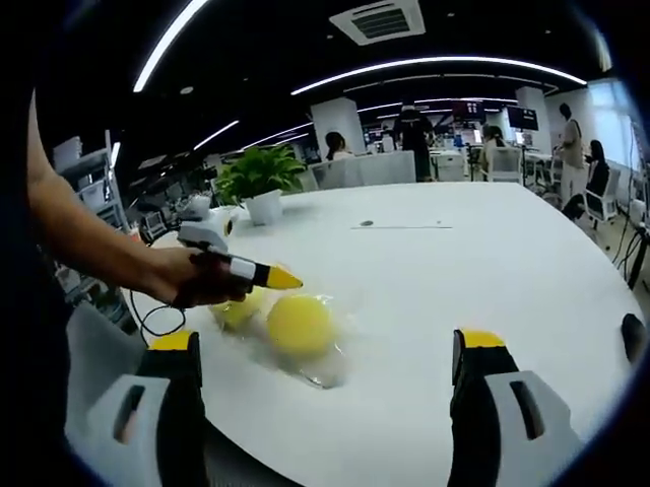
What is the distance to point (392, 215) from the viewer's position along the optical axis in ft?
2.133

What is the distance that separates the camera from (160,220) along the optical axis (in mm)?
3785

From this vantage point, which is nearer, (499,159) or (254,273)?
(254,273)

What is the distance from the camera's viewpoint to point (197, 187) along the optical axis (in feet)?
16.123

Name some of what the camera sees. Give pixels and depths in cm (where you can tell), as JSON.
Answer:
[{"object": "potted plant", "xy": [259, 183], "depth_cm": 77.9}, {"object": "thin cable", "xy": [152, 320]}, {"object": "white table", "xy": [488, 264], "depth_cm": 31.7}, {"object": "round yellow silicone sample", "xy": [300, 323], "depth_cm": 24.1}]

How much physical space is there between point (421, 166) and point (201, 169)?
17.532 feet

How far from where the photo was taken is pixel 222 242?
0.892ft

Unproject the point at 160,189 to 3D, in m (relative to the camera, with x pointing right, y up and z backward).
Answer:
(-4.309, 1.336, -4.207)

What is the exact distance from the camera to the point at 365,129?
16.597 feet

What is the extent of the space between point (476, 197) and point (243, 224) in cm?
101.5

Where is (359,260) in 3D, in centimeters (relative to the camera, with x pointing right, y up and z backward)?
(6.7, -4.1, -44.6)

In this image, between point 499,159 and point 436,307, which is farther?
point 499,159

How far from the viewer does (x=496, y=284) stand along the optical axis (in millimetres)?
264

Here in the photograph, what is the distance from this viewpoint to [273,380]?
21.4 centimetres

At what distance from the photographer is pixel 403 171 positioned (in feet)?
3.670

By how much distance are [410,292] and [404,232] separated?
234mm

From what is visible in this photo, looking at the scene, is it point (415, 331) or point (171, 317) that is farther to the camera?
point (171, 317)

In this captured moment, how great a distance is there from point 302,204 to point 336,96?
4535 mm
